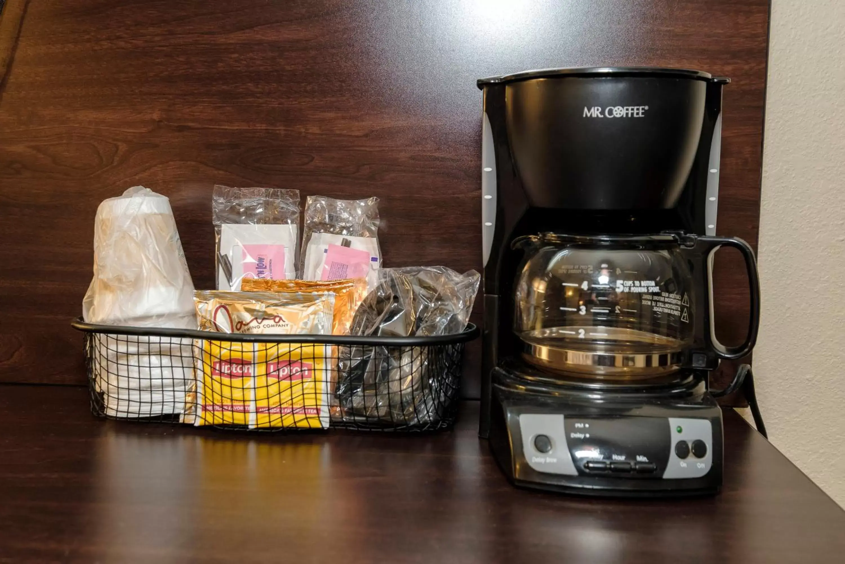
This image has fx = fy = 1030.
Q1. Compute the norm of the vector from the glass carafe at (612, 303) to the black wire basket at (275, 379). [cm]
A1. Roughly 23.8cm in a straight line.

Q2. What distance is the black wire basket at (275, 379) from the camera at in cm?
A2. The camera is 72.3cm from the black wire basket at (275, 379).

Q3. Tell me whether the surface at (605, 96) is closer to the camera than the plastic wrapper at (139, 301). Return a boolean.
A3. true

Q4. Could you estimate how far the glass carafe at (612, 303) is from the camera in cm?
A4. Maybe 69.4cm.

